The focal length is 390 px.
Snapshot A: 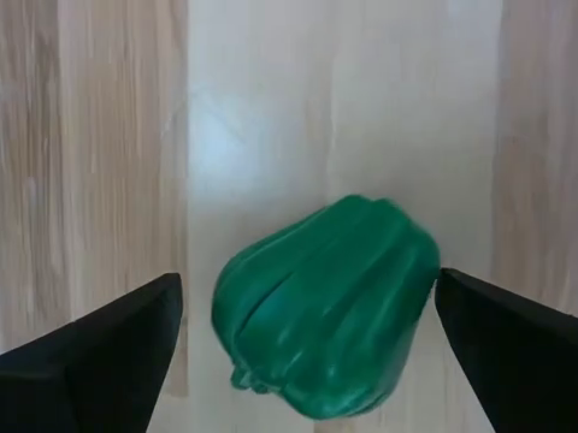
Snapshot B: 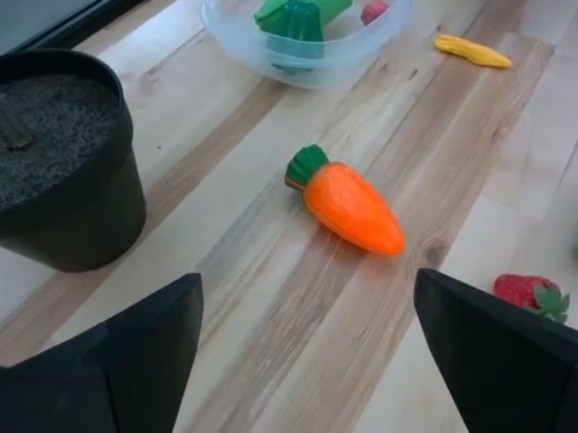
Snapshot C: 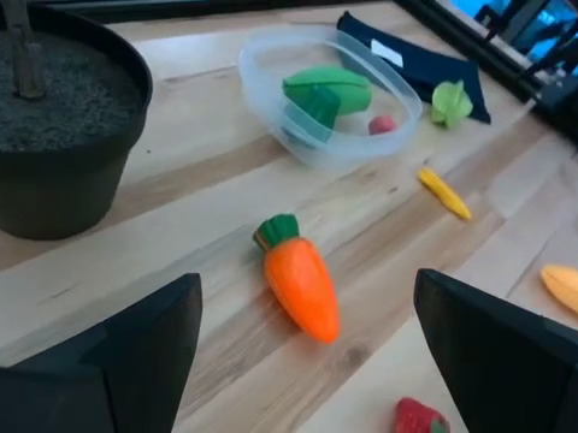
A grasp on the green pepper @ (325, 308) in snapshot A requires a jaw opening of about 5 cm.
